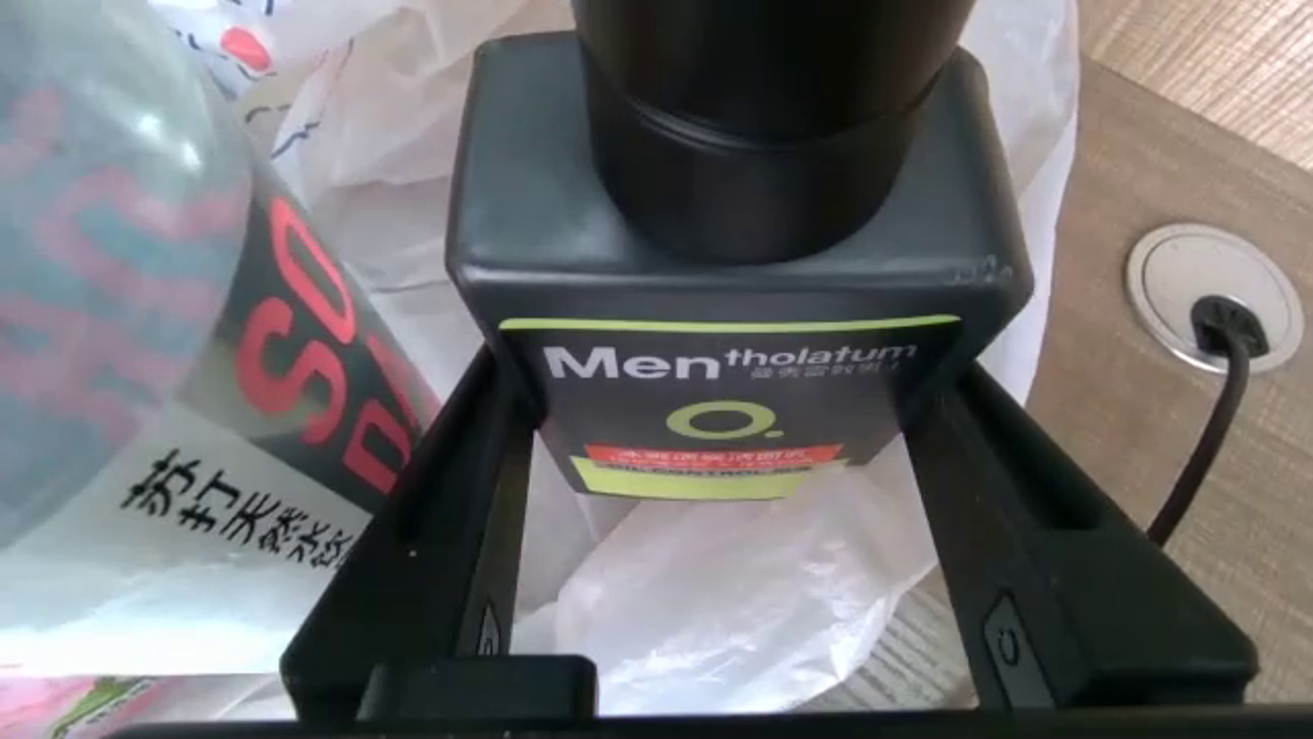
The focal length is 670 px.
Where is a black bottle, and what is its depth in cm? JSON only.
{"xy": [735, 253], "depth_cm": 6.8}
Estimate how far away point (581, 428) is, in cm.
11.0
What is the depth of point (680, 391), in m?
0.095
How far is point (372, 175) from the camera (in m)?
0.214
